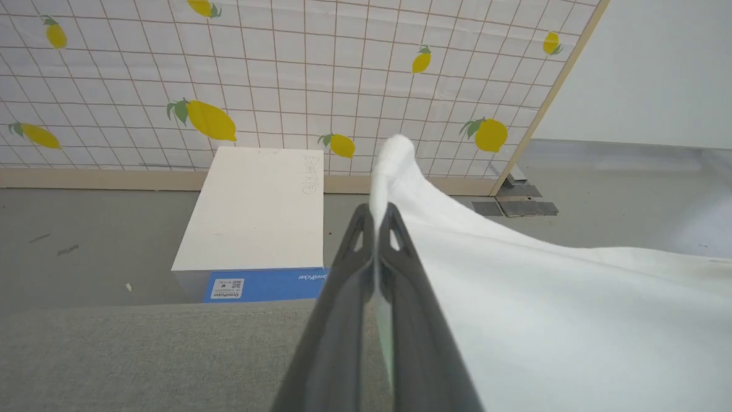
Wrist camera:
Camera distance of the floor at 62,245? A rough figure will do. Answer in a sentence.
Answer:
It's 60 cm away.
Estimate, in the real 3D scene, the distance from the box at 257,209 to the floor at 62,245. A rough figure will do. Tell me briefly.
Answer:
About 44 cm.
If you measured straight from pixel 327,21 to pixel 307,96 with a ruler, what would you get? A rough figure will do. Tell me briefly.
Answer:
roughly 14 cm
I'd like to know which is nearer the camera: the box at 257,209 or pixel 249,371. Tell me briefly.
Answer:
Closer: pixel 249,371
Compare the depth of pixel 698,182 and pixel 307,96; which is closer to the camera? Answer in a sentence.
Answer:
Pretty sure it's pixel 307,96.
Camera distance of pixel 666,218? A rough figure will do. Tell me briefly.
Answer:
Estimated at 89 cm.
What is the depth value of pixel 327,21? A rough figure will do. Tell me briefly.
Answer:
Somewhere near 48 cm.
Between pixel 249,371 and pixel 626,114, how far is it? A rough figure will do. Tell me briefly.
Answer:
About 122 cm apart.
